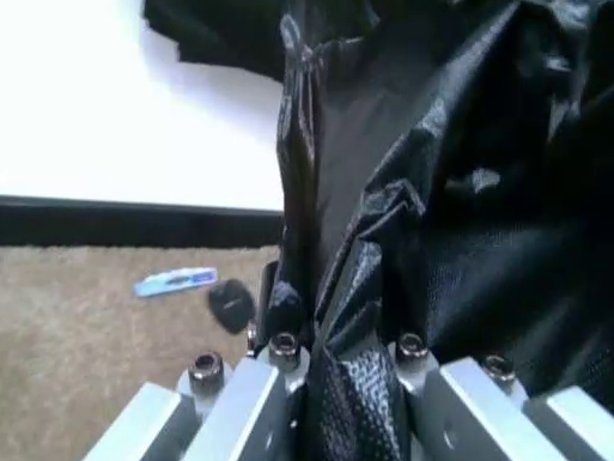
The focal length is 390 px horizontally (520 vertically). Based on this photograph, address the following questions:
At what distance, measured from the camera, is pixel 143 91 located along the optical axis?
0.403m

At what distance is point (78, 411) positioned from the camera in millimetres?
351

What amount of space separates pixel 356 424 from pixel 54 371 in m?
0.385

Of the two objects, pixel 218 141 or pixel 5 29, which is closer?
pixel 5 29

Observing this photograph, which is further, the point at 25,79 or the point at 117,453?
the point at 25,79

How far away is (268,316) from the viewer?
0.112 meters

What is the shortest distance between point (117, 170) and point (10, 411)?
20.8cm

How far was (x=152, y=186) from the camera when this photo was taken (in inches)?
18.18

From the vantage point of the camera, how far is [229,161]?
0.493 metres

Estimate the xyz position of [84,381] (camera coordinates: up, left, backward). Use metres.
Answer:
(-0.112, 0.222, -0.370)

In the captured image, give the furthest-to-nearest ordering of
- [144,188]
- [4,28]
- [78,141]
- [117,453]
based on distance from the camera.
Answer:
[144,188], [78,141], [4,28], [117,453]

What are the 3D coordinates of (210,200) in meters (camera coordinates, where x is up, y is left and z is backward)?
(0.029, 0.128, -0.509)

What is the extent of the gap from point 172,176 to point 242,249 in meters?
0.142

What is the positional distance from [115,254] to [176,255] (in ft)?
0.247

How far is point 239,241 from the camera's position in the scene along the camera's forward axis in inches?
22.24

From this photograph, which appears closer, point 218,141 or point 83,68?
point 83,68

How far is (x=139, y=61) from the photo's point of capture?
38.8cm

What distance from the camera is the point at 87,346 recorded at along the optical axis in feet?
1.283

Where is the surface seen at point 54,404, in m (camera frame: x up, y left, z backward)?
(-0.122, 0.237, -0.346)

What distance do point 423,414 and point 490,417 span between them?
2.1 centimetres

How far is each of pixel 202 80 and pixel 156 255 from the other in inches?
7.14

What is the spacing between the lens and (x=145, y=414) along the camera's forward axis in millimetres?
76

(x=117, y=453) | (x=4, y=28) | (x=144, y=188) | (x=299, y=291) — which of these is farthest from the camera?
(x=144, y=188)
